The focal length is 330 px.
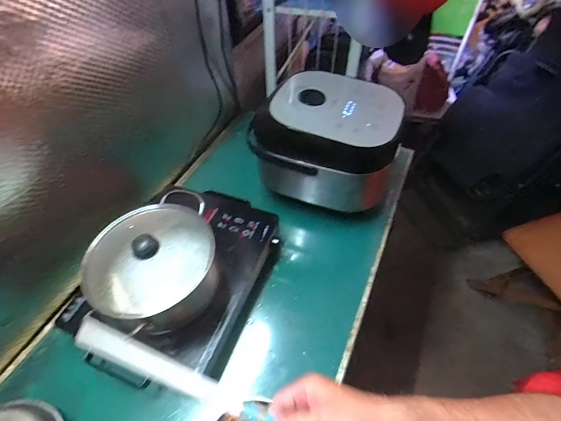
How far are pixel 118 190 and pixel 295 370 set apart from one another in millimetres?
635

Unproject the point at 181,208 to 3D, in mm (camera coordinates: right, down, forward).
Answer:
(-192, -4, 642)

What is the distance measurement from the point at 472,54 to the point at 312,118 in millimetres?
2071

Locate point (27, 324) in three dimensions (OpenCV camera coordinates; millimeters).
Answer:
(-524, 236, 684)

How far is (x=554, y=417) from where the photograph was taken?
0.34 meters

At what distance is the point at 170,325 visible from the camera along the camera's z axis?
58.7 cm

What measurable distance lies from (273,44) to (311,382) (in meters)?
1.02

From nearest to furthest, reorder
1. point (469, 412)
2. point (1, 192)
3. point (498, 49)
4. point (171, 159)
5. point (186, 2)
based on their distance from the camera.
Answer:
point (469, 412)
point (1, 192)
point (186, 2)
point (171, 159)
point (498, 49)

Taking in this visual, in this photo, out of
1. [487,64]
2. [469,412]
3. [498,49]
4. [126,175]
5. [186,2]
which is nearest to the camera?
[469,412]

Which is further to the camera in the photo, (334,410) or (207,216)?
(207,216)

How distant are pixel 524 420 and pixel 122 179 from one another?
35.94 inches

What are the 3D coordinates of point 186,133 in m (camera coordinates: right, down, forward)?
(-0.274, -0.224, 0.966)

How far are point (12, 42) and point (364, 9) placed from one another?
1002 millimetres

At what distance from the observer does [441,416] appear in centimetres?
33.7

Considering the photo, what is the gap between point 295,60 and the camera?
1.11 m

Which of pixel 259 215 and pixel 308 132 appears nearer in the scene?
pixel 308 132

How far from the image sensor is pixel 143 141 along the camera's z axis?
2.921 ft

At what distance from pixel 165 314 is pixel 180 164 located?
543 mm

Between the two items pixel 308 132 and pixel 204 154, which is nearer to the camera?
pixel 308 132

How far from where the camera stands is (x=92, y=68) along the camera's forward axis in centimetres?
63.1

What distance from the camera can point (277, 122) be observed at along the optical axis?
0.71m

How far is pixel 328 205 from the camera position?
2.607 ft

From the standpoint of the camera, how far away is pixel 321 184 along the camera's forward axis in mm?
753
